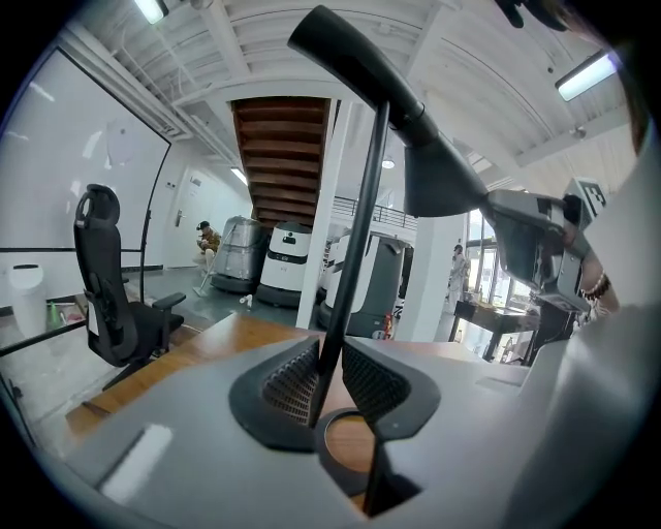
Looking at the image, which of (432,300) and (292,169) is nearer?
(432,300)

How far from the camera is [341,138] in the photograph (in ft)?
3.859

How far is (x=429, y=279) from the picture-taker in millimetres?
1004

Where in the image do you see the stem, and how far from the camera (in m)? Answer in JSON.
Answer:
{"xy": [351, 248], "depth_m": 0.099}

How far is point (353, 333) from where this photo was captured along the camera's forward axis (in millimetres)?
1421

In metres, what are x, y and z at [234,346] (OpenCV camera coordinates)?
(-0.267, 0.239, 0.367)

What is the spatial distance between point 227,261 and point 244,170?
1483mm

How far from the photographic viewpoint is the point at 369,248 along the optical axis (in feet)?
4.782

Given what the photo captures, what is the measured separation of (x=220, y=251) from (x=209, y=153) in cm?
222.4

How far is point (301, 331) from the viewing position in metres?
0.557

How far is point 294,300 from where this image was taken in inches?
74.19

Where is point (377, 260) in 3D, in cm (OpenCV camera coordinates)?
(45.5, -0.9, 145.2)

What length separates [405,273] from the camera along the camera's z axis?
6.636 feet

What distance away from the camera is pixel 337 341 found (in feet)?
0.324

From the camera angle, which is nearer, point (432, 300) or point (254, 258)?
point (432, 300)

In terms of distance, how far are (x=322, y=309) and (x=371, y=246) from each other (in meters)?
0.804

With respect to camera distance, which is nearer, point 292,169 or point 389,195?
point 292,169

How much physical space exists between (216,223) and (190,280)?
185.7cm
